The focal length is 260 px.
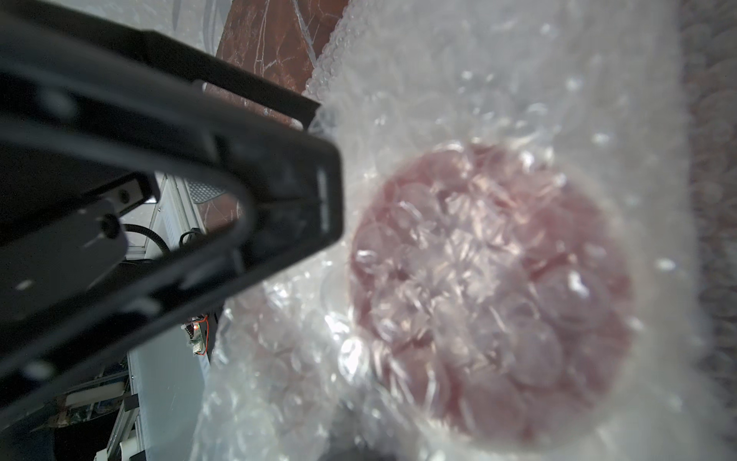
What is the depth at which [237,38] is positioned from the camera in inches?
14.32

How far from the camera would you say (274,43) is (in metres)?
0.30

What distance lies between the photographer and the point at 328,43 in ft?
0.78

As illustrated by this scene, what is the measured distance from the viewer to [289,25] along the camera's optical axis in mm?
284

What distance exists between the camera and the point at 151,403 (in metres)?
0.55

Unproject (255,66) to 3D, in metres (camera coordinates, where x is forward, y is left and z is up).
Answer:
(0.329, 0.133, 0.197)

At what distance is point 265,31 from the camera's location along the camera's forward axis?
315 mm

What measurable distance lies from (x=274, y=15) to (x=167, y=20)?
9.34 inches

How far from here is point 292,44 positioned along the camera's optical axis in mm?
279

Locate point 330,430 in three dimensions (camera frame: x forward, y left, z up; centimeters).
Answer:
(17.9, 2.0, -12.8)

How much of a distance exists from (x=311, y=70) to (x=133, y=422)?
84.5 centimetres

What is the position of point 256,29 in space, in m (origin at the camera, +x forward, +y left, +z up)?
(0.331, 0.132, 0.243)

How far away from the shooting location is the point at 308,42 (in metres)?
0.26

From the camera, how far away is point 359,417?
7.1cm
